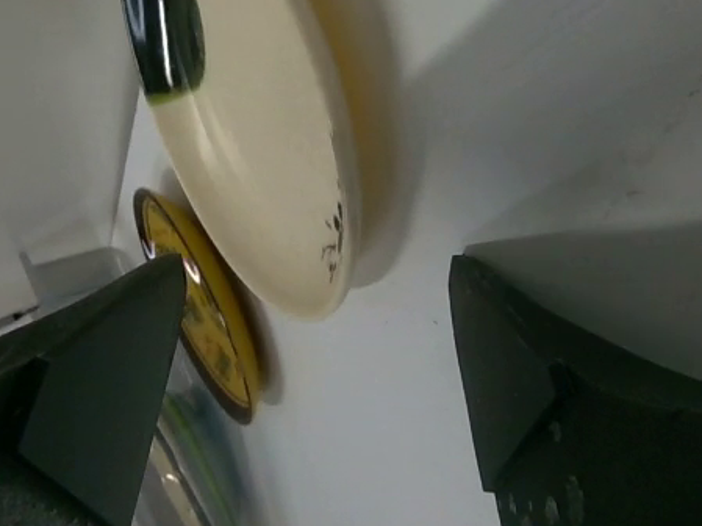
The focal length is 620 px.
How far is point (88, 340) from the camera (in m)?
0.09
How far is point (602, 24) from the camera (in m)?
0.09
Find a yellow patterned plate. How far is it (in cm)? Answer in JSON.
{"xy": [211, 335], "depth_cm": 39.0}
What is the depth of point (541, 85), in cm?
10.8
